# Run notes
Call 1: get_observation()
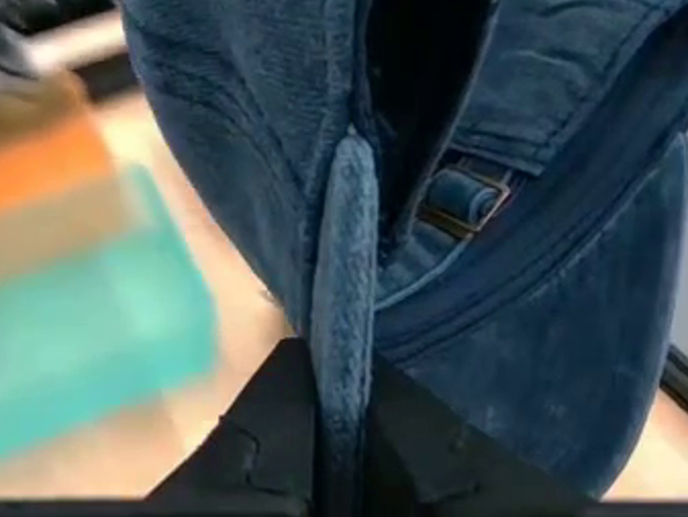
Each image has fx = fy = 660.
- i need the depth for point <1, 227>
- It's 51.1 cm away.
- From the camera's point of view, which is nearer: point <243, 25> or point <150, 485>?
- Closer: point <243, 25>
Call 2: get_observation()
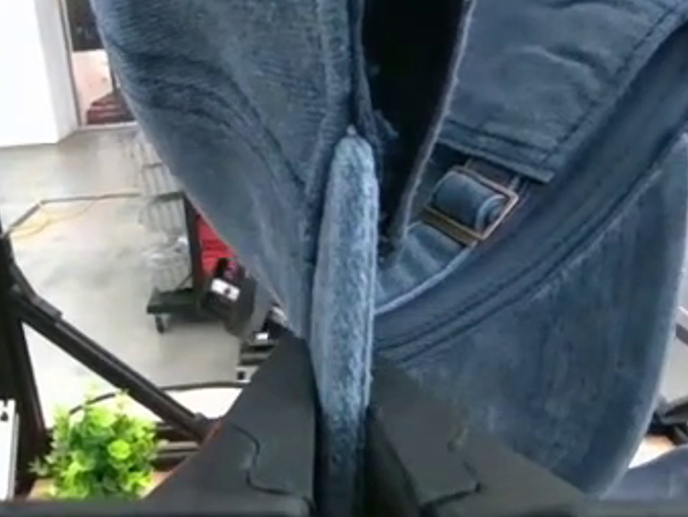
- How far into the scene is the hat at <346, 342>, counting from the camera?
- I'd estimate 8.4 cm.
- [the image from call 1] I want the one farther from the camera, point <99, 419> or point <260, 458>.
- Point <99, 419>, I'd say.
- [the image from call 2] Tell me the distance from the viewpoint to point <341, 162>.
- It's 8.6 cm away.
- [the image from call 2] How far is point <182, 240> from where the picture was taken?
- 307.2 cm, roughly.
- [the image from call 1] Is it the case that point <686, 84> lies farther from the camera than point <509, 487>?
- Yes
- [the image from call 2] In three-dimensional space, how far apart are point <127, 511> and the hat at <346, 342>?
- Estimated: 5.2 cm.
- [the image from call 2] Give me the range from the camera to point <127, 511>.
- It's roughly 3.4 cm from the lens.
